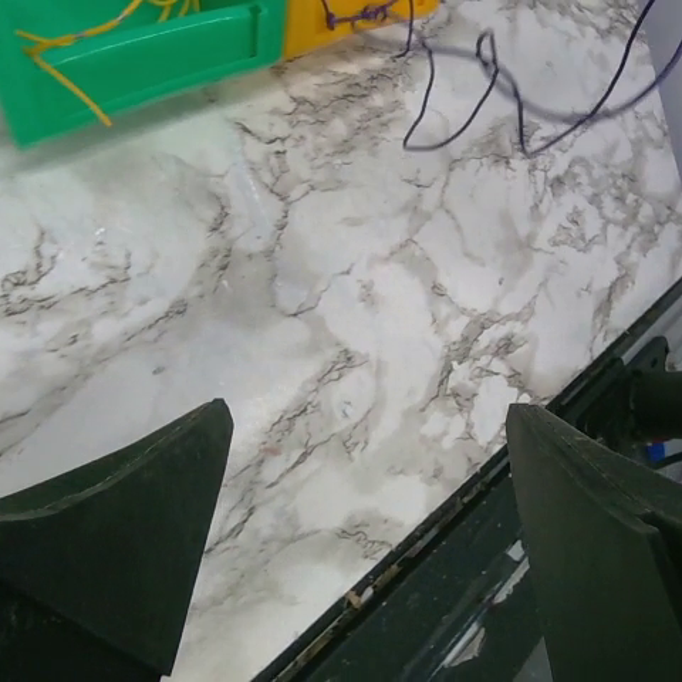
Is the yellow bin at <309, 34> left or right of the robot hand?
left
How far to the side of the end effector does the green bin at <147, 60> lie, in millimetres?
86 to the left
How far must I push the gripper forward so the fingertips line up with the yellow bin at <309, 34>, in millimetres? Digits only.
190
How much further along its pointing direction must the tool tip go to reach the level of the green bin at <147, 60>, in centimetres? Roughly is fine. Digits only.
13
